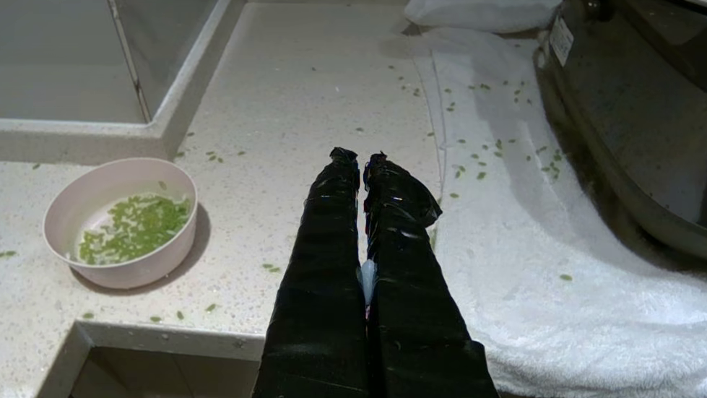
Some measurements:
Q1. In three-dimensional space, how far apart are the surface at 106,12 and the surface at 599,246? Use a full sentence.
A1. In the real scene, the surface at 106,12 and the surface at 599,246 are separated by 450 millimetres, point to point.

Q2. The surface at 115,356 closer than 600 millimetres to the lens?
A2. yes

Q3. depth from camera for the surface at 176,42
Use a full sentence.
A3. Measured from the camera, the surface at 176,42 is 502 millimetres away.

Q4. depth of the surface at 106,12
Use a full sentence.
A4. From where the picture was taken, the surface at 106,12 is about 365 millimetres away.

